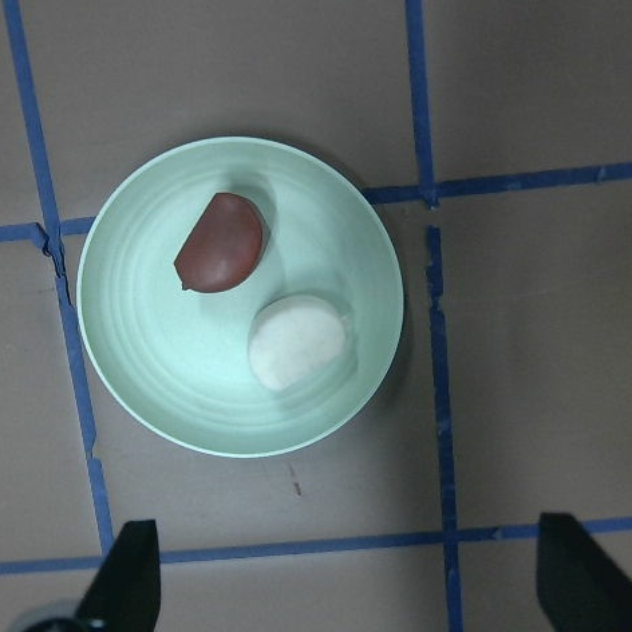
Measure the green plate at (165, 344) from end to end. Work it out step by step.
Real size: about 20.0 cm
Edge pixels: (78, 297), (402, 297)
Apparent size = 402 - 78 = 324 px
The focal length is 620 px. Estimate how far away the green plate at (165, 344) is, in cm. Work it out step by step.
Depth = focal length * real size / apparent size = 620 * 20.0 / 324 = 38.3 cm
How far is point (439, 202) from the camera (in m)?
0.39
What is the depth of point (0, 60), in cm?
38.1
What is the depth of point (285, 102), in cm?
38.2
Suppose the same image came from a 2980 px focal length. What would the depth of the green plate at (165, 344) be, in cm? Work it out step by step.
Depth = focal length * real size / apparent size = 2980 * 20.0 / 324 = 184.0 cm
